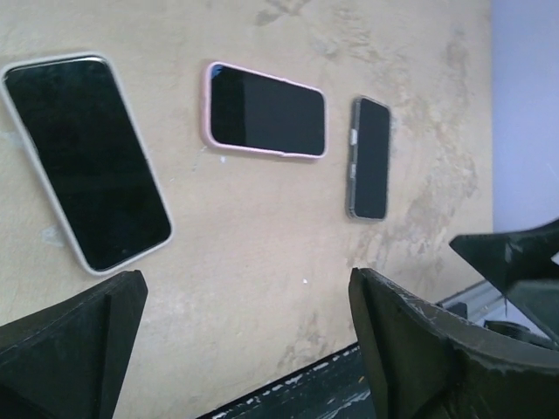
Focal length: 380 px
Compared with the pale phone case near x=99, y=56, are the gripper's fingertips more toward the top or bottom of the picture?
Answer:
Bottom
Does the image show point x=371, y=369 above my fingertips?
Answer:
No
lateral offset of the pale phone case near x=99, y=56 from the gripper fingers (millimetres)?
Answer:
113 millimetres left
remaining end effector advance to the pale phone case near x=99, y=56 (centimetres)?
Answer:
Approx. 18.2 centimetres
